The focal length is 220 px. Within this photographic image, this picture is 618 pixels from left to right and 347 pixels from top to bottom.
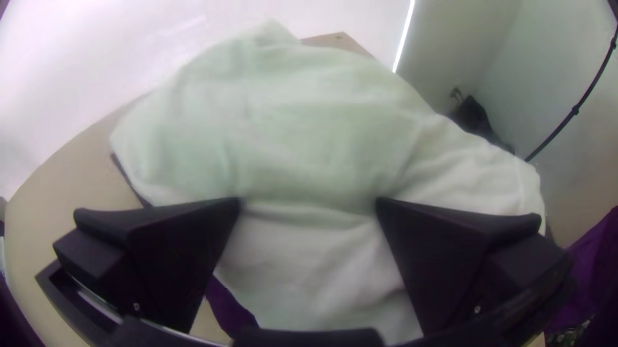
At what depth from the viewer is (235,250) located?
91 mm

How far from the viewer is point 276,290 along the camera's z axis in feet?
0.281

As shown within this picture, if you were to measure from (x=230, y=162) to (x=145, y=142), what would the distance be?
0.060 meters

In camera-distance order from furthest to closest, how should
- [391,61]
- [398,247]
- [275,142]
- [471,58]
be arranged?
[471,58] → [391,61] → [275,142] → [398,247]

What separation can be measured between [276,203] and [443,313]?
0.087 m

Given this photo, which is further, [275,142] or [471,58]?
[471,58]

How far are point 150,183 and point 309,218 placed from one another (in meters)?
0.088

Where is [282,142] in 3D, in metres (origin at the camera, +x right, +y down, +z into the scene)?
(-0.013, -0.002, 0.108)

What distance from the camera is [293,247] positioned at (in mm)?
93

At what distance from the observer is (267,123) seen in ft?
0.373

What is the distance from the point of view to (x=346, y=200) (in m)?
0.100

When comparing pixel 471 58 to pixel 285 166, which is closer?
pixel 285 166

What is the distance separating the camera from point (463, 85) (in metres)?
1.022

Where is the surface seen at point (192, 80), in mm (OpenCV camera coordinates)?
(-79, -46, 130)

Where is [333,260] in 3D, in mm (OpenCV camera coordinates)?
(11, 52, 92)

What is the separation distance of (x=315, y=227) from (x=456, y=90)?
51.33 inches

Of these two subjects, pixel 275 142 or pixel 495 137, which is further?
pixel 495 137

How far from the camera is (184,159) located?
107 millimetres

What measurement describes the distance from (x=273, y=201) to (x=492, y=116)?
168.4cm

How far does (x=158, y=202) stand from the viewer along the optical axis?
0.094m

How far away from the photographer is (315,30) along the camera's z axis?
1.498 feet

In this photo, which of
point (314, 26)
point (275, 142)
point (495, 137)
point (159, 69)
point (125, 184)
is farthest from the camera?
point (495, 137)

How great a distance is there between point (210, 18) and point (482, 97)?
1.614m
